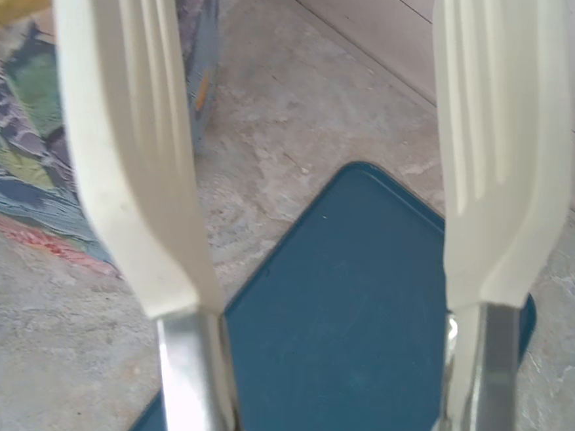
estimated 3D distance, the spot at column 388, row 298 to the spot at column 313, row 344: 8.9 cm
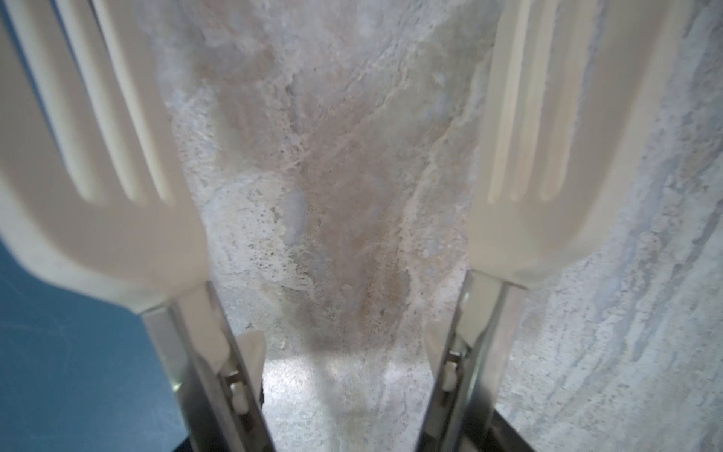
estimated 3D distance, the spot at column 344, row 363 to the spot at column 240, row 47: 11.9 cm
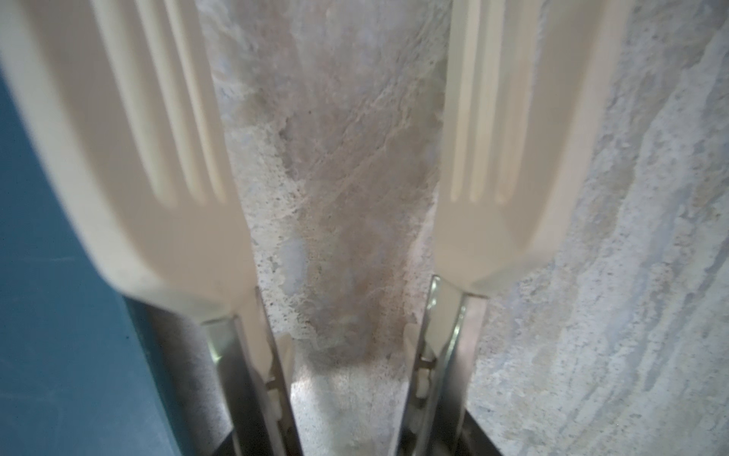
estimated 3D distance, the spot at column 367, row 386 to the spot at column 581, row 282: 9.4 cm
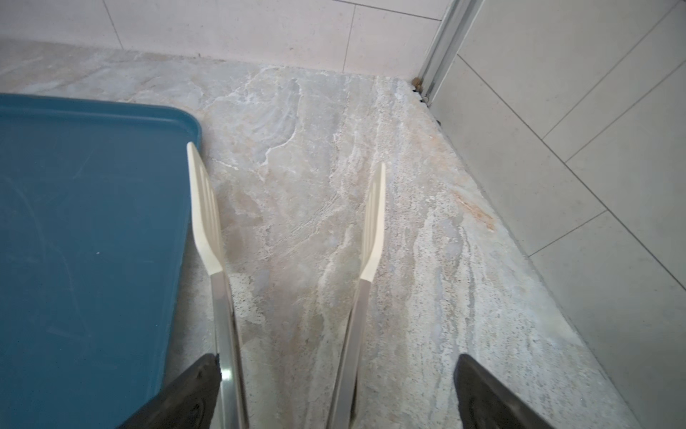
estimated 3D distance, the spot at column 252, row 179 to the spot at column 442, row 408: 22.1 cm
